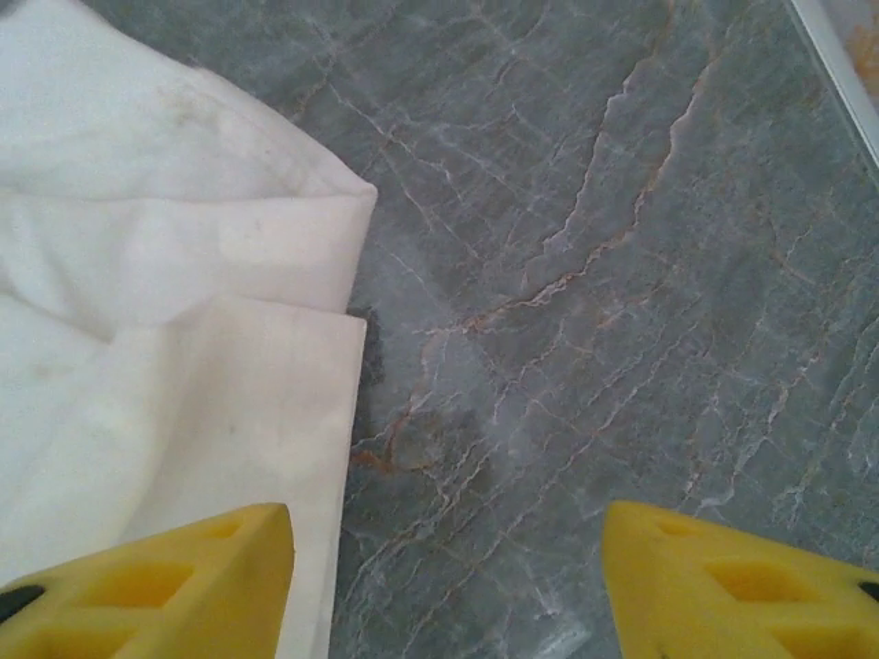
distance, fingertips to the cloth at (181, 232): 9 cm
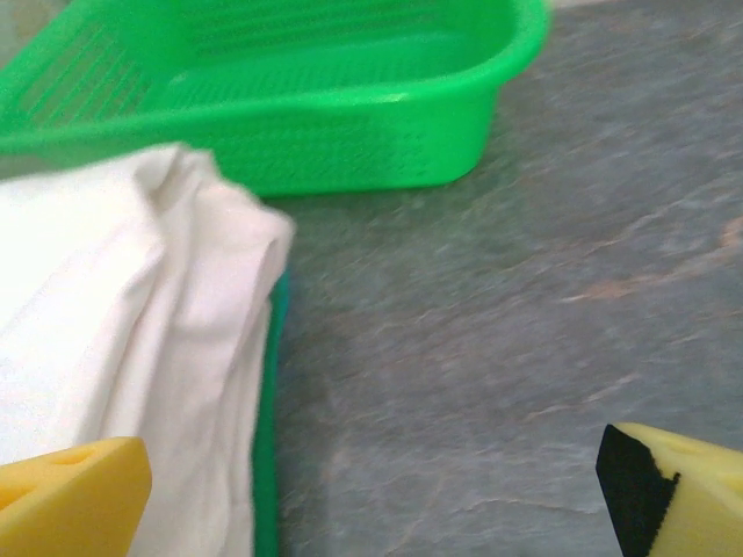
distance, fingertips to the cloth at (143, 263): 10 cm
